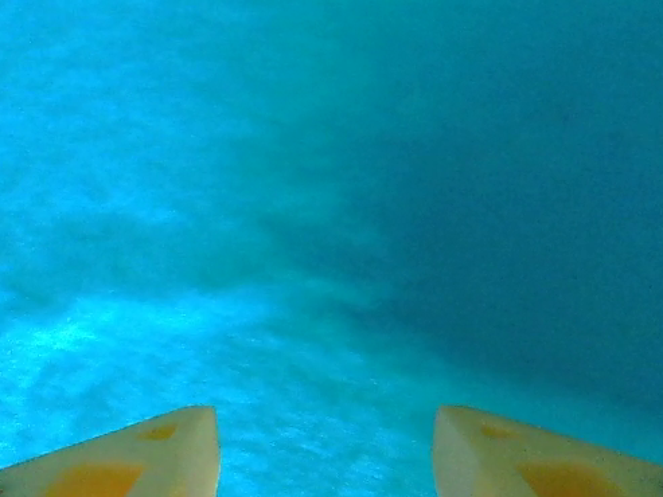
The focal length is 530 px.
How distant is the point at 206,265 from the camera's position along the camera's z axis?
0.423 feet

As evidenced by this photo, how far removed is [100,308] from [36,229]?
0.029 m

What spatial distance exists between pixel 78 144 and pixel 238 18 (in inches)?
2.14

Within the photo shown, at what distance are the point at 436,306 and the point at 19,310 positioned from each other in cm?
11.8

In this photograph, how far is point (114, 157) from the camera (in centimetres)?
13.2

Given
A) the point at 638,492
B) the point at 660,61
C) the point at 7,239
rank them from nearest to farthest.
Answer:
the point at 638,492
the point at 660,61
the point at 7,239

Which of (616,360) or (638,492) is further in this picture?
(616,360)

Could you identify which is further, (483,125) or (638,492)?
(483,125)

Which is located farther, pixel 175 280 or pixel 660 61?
pixel 175 280

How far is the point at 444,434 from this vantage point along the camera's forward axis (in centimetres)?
8.7

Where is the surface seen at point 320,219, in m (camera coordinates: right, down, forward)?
(-0.002, -0.007, 0.119)

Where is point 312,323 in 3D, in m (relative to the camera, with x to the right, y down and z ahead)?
(-0.004, 0.017, 0.123)

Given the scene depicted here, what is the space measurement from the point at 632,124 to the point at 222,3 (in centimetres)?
9.0

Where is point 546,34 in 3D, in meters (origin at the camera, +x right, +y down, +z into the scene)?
(0.041, -0.041, 0.100)

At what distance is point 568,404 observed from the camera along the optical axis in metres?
0.110

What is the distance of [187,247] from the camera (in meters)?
0.130

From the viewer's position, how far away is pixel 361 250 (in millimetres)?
117

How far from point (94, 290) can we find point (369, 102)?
0.288 ft

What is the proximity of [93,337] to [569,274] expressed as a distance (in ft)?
0.393

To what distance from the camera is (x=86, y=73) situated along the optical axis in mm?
131

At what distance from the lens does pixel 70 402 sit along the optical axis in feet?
0.485

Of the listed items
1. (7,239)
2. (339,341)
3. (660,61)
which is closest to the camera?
(660,61)

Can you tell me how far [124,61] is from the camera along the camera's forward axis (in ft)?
0.416
